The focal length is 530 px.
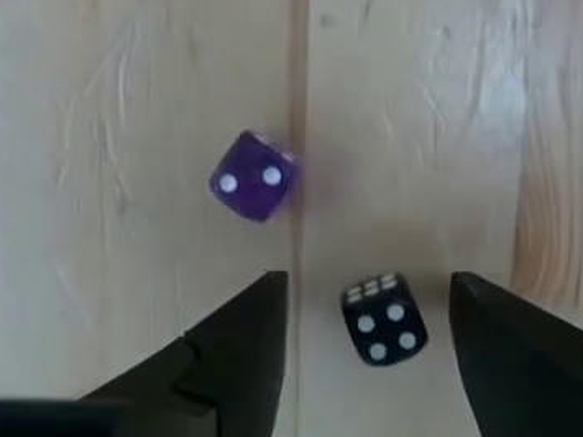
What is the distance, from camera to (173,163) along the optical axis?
4.45 inches

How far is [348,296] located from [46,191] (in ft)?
0.22

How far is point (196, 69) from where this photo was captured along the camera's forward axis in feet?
0.36

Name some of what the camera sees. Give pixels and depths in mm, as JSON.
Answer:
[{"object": "small black die", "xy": [383, 321], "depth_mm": 103}, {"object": "small purple die", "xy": [253, 178], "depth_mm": 98}]

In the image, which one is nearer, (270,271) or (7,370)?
(270,271)

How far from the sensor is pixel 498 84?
4.03 inches

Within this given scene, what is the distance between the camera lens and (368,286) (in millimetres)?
109

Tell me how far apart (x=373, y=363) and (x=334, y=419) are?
0.02 m

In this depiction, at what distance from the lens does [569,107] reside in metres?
0.10

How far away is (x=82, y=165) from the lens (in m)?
0.12

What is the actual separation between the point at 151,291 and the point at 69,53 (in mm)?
53

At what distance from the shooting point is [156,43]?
0.11 metres

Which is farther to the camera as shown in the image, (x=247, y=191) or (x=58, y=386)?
(x=58, y=386)

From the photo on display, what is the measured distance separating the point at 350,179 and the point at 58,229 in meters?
0.06

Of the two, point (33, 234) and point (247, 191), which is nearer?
point (247, 191)

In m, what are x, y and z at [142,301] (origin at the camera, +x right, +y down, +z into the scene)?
(-0.032, 0.018, 0.119)

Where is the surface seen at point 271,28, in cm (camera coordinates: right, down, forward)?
(-0.4, -3.8, 10.6)

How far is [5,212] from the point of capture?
0.12 metres
